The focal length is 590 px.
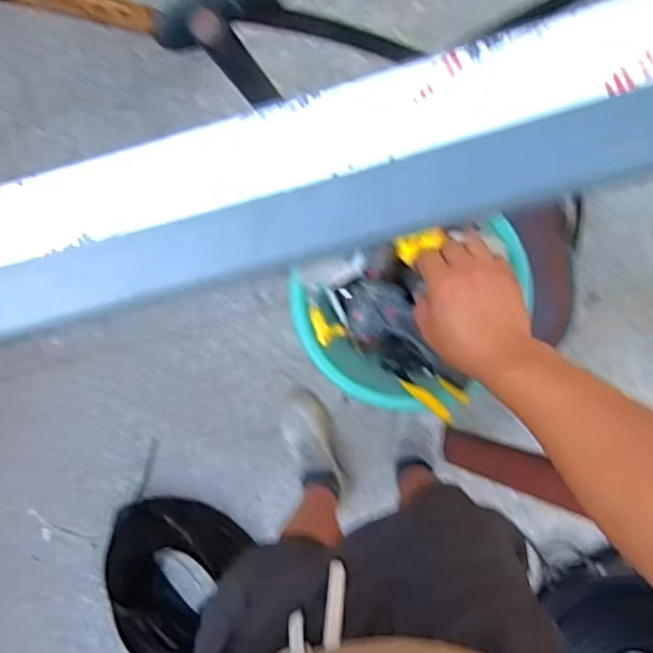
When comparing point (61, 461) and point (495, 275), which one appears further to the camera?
point (61, 461)

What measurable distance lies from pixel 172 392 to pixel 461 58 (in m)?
1.340

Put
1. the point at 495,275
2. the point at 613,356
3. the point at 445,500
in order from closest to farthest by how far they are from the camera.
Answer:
the point at 495,275 → the point at 445,500 → the point at 613,356

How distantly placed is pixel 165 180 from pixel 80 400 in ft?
4.632

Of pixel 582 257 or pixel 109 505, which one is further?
pixel 109 505

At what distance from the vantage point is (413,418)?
4.232 ft

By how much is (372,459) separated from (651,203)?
2.703 feet

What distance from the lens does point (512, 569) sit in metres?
0.698

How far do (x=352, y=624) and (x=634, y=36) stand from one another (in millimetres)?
580

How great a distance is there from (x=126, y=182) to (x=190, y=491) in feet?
4.411

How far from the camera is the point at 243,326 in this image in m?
1.408

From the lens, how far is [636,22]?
18.4cm

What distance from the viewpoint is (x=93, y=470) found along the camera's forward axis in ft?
4.865

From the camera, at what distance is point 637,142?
125.3cm

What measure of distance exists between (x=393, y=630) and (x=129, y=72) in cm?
138.9

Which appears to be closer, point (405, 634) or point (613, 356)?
point (405, 634)

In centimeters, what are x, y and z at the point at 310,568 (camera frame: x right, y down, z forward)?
(-2.1, 30.7, 75.2)

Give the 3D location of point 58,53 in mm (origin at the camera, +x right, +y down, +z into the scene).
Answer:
(-640, -653, 1413)

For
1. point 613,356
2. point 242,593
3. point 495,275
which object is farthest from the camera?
point 613,356

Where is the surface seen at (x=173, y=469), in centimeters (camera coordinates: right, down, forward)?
(-37.4, 35.2, 144.9)

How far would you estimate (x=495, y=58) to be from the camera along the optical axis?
189 mm

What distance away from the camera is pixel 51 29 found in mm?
1397

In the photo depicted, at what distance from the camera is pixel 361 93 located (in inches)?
7.73
